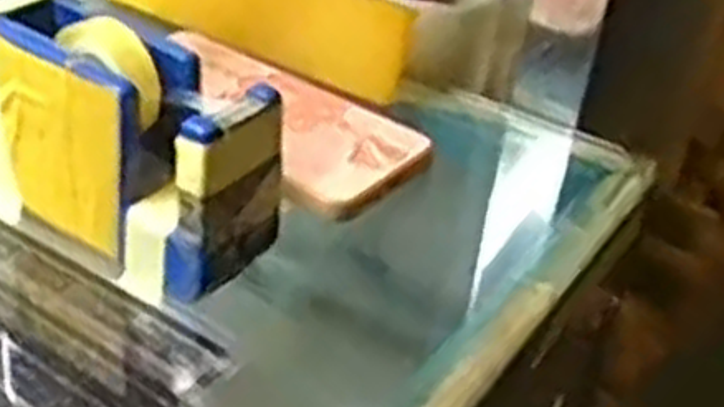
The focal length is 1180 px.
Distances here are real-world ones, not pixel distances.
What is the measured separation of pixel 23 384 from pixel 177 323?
6.3 centimetres

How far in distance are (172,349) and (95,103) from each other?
0.10 meters

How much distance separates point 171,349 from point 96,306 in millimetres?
38

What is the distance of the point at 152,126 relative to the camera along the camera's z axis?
44.7 cm

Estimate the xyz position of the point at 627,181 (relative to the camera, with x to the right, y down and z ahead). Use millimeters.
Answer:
(124, -11, 574)

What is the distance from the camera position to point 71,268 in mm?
457

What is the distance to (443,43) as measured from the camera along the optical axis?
64.8 cm

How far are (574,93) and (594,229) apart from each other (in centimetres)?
9.9

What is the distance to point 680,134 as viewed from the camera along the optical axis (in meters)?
0.82

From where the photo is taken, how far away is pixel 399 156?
0.55 meters

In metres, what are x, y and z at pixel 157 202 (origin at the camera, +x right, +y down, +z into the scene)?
(-0.078, 0.000, 0.444)

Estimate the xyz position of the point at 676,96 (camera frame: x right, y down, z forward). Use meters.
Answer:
(0.201, -0.069, 0.787)

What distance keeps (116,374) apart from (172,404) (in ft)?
0.08

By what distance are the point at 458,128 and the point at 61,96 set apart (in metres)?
0.24

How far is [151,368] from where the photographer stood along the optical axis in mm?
416

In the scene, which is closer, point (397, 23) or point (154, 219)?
point (154, 219)

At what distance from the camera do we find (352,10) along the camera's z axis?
605 mm

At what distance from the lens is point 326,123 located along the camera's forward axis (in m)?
0.55

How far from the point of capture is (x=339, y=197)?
51.3 centimetres
